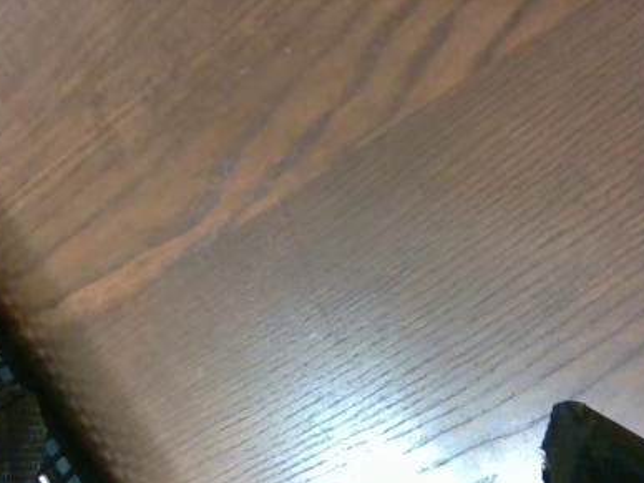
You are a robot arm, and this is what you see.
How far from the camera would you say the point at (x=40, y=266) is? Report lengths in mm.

304 mm

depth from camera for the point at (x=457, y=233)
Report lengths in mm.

271 mm

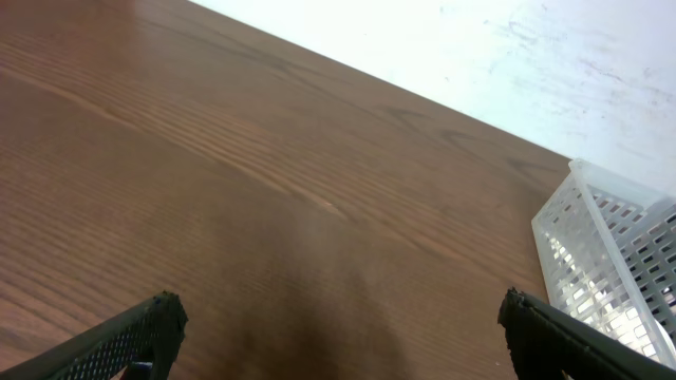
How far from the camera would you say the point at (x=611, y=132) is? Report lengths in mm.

545 mm

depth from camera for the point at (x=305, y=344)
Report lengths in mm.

230 mm

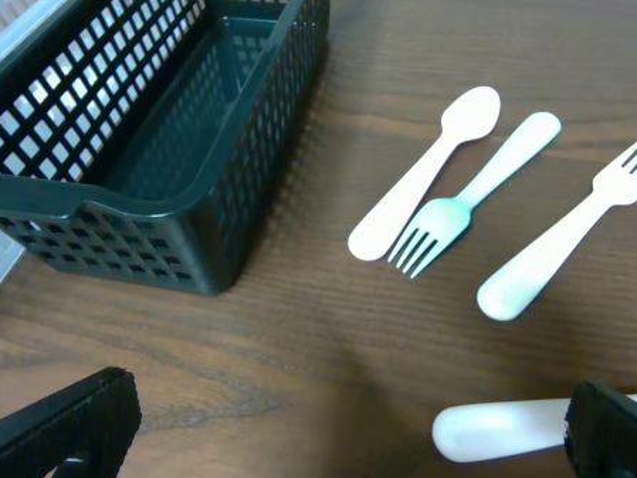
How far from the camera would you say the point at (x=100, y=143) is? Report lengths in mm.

291 mm

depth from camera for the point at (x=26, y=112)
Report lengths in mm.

239 mm

